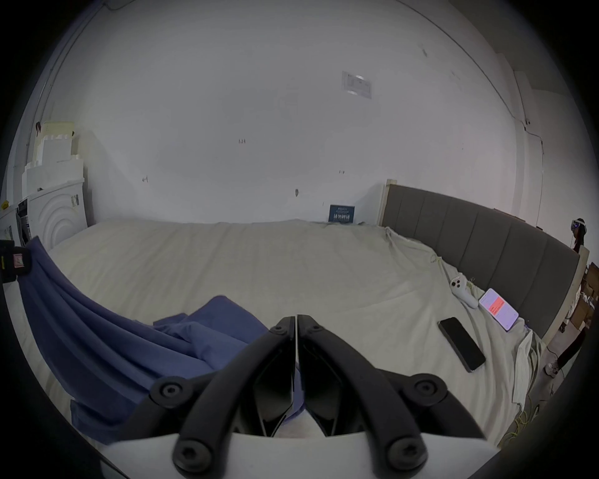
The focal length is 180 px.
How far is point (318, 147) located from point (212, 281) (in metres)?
0.905

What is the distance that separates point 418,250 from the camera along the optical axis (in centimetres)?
67.9

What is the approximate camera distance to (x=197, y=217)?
948 millimetres

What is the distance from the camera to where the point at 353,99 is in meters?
0.866

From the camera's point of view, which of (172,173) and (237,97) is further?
(172,173)

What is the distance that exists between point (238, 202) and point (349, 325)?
88.1 centimetres

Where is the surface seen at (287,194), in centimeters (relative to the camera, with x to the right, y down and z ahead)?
(-7.1, -26.6, 102.0)

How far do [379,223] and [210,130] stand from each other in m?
1.201

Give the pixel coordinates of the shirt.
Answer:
[107, 340]

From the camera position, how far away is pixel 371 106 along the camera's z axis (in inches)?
35.41

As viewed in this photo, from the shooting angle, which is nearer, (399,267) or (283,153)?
(399,267)

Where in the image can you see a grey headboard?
[486, 239]

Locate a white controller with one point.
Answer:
[463,292]

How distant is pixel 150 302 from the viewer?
294 mm

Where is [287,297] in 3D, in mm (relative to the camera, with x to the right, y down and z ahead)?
(-29, 133, 399)

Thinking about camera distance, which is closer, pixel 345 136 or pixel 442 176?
pixel 345 136

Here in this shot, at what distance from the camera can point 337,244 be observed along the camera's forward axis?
2.364 ft

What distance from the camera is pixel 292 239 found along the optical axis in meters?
0.744

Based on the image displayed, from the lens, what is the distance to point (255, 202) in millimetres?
996

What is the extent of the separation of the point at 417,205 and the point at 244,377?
3.251 ft
